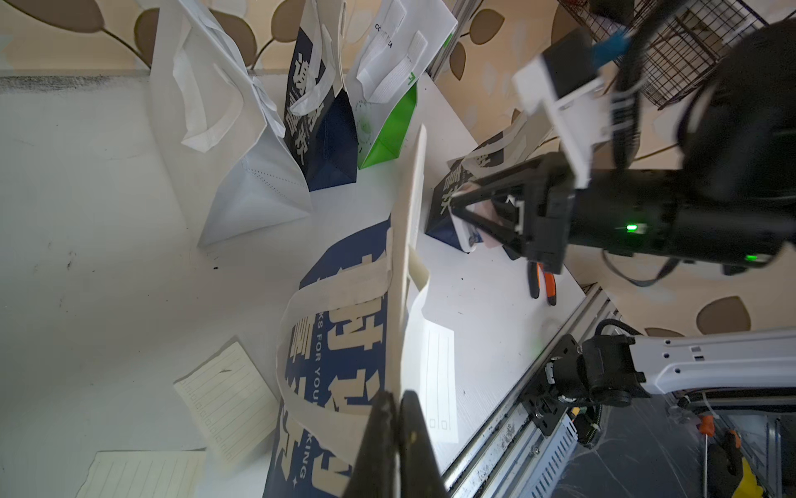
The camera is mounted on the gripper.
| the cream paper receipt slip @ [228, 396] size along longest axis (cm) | 10 |
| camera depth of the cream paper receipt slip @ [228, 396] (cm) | 31 |
